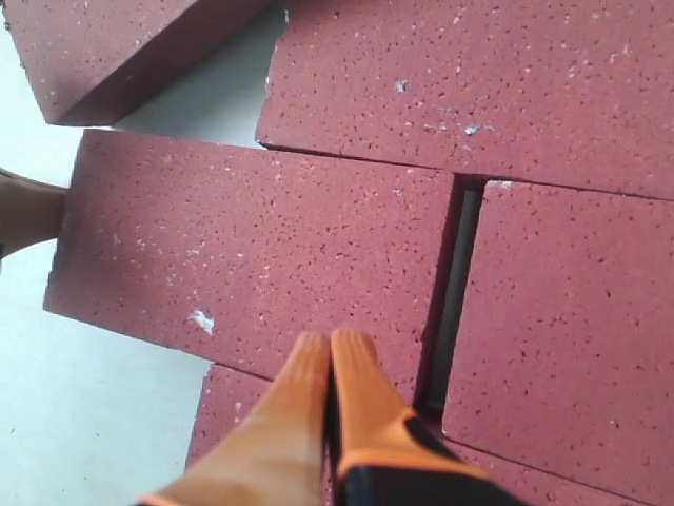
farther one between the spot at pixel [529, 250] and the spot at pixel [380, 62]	the spot at pixel [380, 62]
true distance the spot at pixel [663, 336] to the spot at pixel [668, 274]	1 inch
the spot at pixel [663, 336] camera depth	8 inches
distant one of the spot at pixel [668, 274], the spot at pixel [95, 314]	the spot at pixel [95, 314]
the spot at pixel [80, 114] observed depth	14 inches
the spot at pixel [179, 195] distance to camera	12 inches
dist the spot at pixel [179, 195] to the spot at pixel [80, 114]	4 inches
